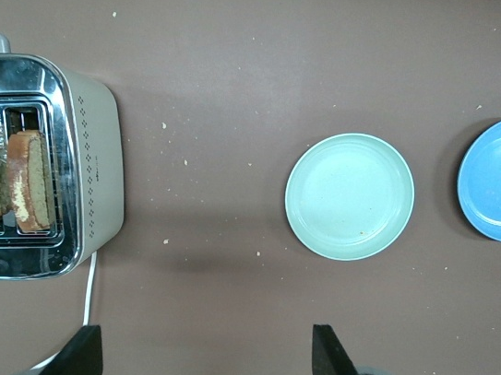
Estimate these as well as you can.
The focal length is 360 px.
| offset from gripper axis to the toaster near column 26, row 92 | Left 20 centimetres, up 15 centimetres |
| end effector approach distance the toaster | 22 centimetres |
